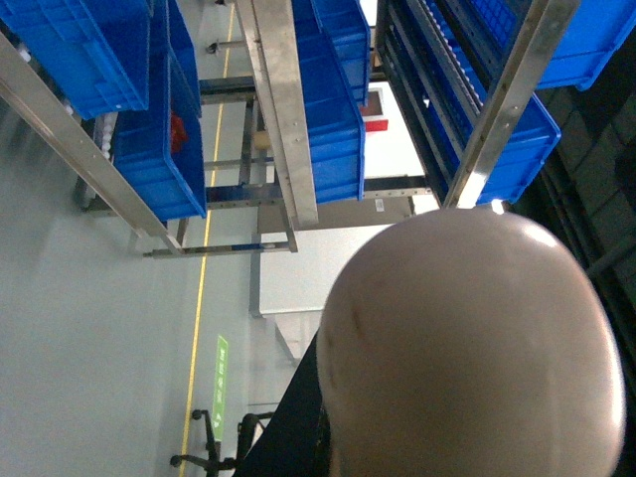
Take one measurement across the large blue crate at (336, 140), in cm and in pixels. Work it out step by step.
Actual span ≈ 51.3 cm
Opposite edges: (324, 35), (344, 199)
Span in the image = √((344 − 324)² + (199 − 35)²) = 165 px
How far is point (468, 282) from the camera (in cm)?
6.8
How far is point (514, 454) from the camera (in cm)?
6.1
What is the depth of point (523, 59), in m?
0.838
